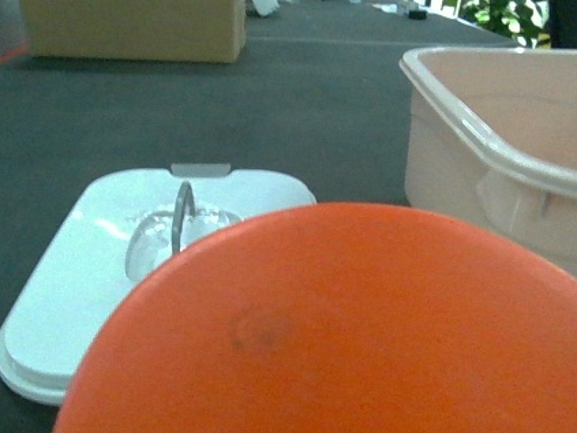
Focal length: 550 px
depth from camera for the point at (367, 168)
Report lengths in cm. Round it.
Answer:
69 centimetres.
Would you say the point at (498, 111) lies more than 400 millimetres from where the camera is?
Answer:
Yes.
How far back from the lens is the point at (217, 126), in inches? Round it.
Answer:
32 inches.
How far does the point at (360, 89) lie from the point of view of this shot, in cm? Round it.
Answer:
107 centimetres.
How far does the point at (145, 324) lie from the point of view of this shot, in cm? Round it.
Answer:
7 centimetres.
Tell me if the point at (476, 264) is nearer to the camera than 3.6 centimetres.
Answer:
No.
